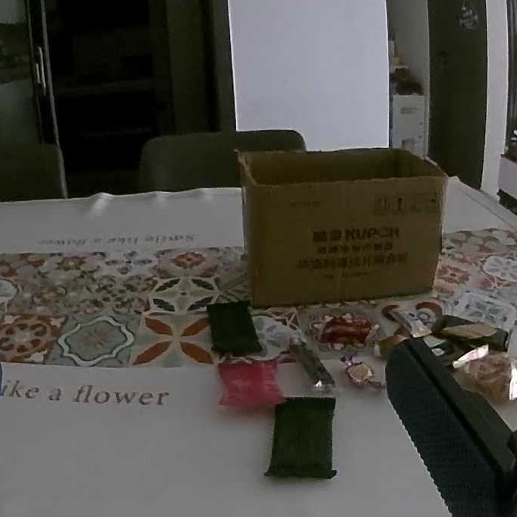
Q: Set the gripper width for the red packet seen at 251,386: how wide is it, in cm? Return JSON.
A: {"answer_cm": 4.6}
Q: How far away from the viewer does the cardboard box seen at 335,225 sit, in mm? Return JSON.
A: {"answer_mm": 488}
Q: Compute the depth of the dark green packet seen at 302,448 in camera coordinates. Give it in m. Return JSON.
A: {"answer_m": 0.316}
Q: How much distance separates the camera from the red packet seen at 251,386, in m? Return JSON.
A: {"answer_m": 0.376}
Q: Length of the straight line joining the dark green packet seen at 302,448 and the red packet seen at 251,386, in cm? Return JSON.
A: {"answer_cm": 7.6}
